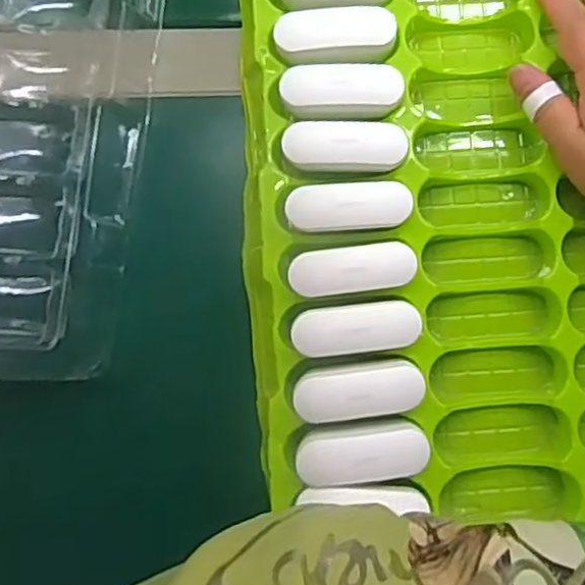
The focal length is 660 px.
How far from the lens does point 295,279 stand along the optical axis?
341 millimetres

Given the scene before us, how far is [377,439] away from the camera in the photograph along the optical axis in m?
0.334

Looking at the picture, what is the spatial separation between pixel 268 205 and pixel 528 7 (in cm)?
18.2

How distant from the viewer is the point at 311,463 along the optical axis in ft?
1.114

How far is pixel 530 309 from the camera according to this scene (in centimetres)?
36.5

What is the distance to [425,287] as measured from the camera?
34.8 cm

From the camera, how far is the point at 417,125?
0.351m

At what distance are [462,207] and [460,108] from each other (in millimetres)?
59

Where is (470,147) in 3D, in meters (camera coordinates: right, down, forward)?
(0.105, -0.086, 0.369)

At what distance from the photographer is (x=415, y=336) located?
339 mm

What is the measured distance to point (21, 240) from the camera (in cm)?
40.0

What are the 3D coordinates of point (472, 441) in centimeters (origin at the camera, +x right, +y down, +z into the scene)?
(10.2, 8.0, 36.8)

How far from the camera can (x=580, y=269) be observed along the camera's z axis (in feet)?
1.200

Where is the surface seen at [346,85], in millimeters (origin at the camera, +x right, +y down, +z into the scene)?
(30, -113, 344)
